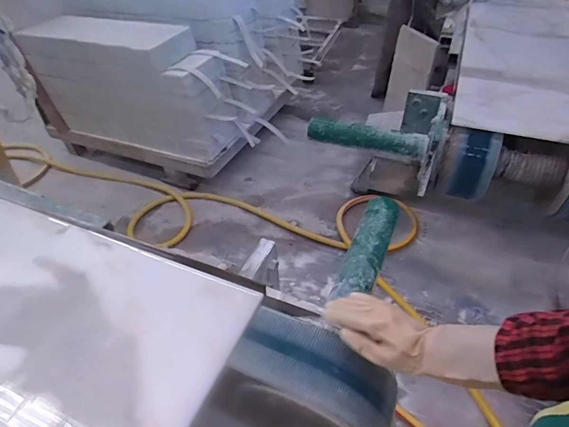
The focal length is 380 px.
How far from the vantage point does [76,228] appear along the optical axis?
794 mm

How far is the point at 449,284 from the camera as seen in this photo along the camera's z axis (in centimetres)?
164.7

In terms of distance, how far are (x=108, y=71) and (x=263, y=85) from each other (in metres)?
0.762

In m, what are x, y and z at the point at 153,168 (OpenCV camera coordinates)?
(-0.724, -0.248, 2.099)

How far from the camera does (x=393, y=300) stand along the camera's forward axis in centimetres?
153.1

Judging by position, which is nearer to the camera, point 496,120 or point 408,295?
point 496,120

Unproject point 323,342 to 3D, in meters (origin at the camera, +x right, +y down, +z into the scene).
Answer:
(0.063, 0.209, 0.613)

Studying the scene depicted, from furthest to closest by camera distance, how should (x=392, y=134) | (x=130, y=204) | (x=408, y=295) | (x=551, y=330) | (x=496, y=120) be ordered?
(x=130, y=204)
(x=408, y=295)
(x=392, y=134)
(x=496, y=120)
(x=551, y=330)

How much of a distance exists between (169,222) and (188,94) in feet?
2.053

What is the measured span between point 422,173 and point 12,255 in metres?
1.111

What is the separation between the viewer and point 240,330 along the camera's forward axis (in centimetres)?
62.8

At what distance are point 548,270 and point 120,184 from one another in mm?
2108

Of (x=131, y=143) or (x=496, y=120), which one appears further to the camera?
(x=131, y=143)

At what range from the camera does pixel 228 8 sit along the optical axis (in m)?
1.756

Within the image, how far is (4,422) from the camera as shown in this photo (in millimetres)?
516

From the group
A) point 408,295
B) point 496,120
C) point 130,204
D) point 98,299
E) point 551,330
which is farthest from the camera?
point 130,204

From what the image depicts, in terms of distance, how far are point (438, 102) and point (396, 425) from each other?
1071mm

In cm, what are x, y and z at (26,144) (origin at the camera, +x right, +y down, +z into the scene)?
(-153.8, -40.9, 226.1)

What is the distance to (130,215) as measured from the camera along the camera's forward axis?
1957 mm

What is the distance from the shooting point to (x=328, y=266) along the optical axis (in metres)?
1.680

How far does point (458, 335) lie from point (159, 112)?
1.649 meters

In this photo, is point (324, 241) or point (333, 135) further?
point (324, 241)

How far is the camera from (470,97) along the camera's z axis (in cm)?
122.3
